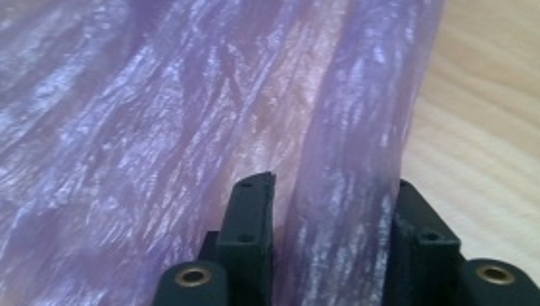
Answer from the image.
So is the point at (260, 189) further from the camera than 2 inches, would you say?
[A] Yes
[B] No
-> [A]
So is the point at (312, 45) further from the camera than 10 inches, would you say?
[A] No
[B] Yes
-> [A]
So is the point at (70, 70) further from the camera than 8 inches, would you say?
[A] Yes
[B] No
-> [B]
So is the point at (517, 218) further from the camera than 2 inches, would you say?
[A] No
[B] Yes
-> [B]
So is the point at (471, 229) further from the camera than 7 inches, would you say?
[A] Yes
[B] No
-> [B]
